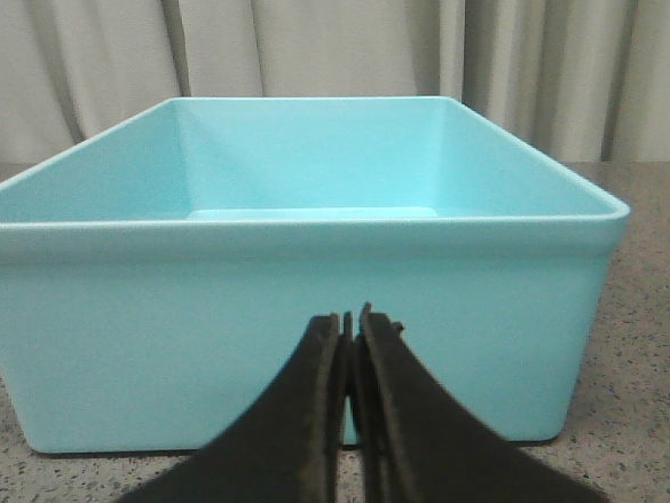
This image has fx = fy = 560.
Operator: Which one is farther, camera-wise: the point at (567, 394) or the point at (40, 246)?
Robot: the point at (567, 394)
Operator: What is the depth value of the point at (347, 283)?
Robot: 19.9cm
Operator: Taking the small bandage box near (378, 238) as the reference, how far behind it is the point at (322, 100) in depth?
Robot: small bandage box not found
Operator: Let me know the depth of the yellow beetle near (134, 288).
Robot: not in the image
